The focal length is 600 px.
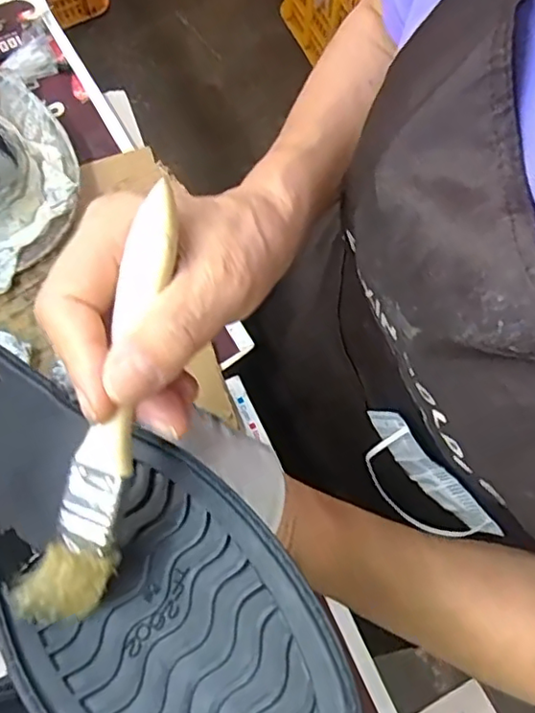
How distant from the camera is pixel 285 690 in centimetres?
18.2

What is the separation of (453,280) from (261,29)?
4.947 ft

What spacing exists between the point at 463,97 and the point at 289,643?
192 millimetres

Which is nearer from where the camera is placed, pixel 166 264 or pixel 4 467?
pixel 166 264

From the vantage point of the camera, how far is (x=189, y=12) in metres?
1.39

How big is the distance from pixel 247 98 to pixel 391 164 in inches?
52.26

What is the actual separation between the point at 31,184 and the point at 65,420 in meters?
0.24

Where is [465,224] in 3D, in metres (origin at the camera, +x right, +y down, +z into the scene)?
(0.070, -0.047, 0.213)

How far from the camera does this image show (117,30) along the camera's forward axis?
1.49 m

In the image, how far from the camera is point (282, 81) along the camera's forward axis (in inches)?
58.30

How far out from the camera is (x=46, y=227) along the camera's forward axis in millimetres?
409

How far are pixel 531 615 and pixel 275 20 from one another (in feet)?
5.18

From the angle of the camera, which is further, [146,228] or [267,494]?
[267,494]

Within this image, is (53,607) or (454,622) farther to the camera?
(454,622)

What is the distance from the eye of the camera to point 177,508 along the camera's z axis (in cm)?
22.0

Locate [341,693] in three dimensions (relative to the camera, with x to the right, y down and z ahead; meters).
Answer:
(0.019, 0.089, 0.173)

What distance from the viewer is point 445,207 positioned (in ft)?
0.72

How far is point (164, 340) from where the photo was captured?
18.4 centimetres

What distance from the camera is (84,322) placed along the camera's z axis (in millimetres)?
187

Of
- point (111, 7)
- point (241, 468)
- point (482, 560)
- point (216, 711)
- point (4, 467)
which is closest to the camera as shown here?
point (216, 711)

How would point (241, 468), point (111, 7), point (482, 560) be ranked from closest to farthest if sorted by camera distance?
point (241, 468), point (482, 560), point (111, 7)

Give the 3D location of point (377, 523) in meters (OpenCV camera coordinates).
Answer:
(0.050, 0.076, 0.294)

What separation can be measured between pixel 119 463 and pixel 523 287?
138mm
